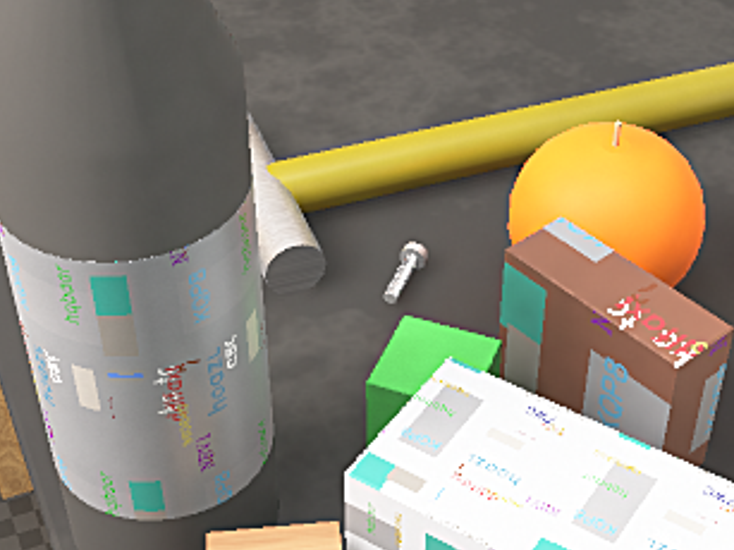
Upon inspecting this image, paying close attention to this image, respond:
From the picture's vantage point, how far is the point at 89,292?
0.40 meters

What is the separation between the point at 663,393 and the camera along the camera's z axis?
0.48 m

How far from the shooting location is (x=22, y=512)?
1.35 metres

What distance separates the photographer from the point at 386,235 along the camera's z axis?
636 mm

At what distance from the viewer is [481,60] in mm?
743

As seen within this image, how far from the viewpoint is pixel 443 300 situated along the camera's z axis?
23.73 inches
